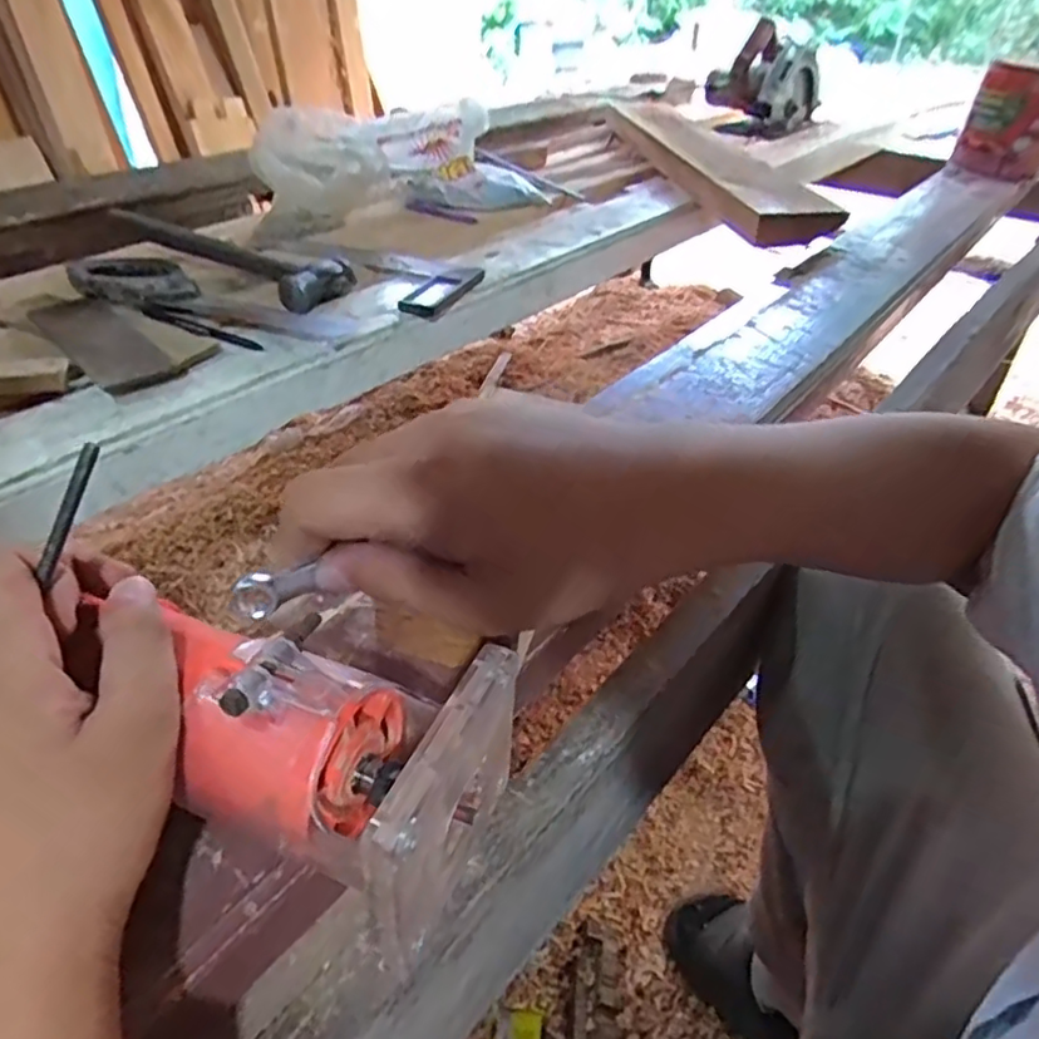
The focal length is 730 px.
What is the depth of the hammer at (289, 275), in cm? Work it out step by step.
Edge pixels: (111, 217), (356, 277)
Actual size across the line of sight: about 26.2 cm
Size in pixels = sqrt((356 - 111)^2 + (277 - 217)^2) = 252 px
Distance from the camera = focal length * actual size / size in pixels = 730 * 26.2 / 252 = 75.9 cm
